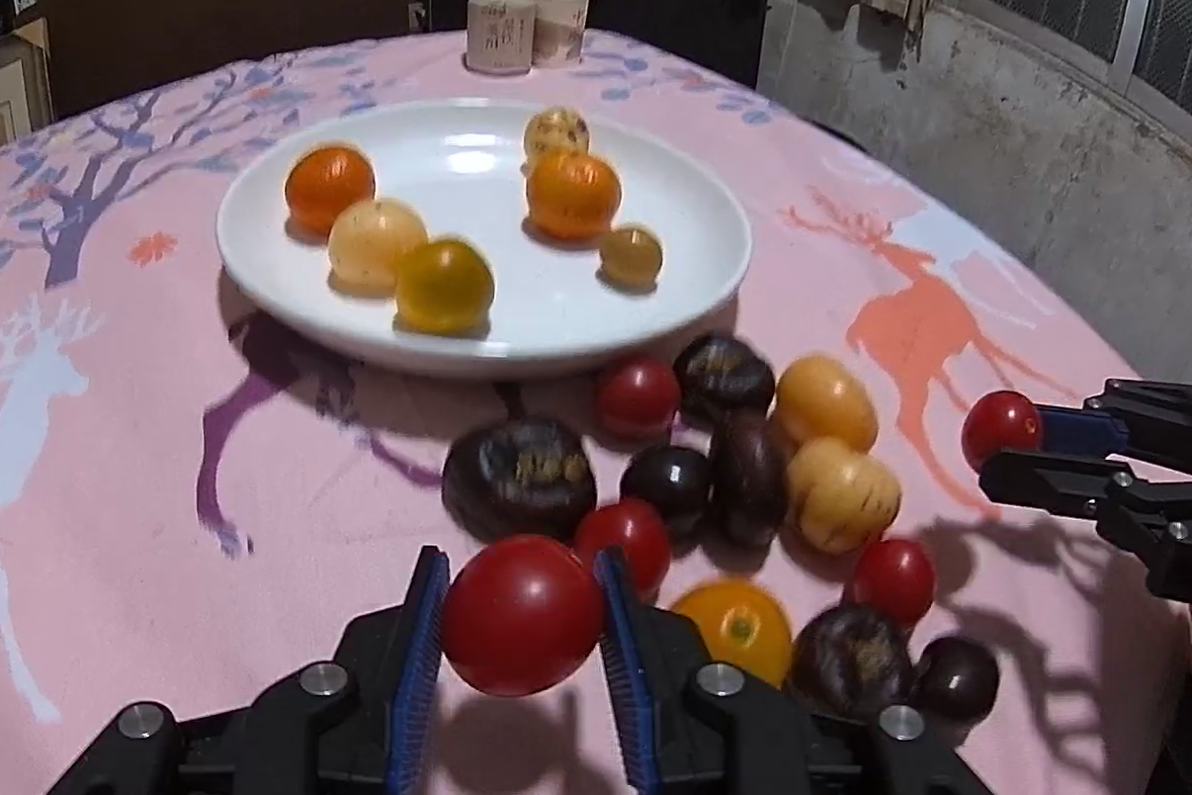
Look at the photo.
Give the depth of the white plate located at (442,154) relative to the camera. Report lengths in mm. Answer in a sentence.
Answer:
That's 354 mm.
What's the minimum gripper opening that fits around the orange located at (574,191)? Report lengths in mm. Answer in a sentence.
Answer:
My estimate is 46 mm.
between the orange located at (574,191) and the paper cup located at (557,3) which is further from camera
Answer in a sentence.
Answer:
The paper cup, it's more distant.
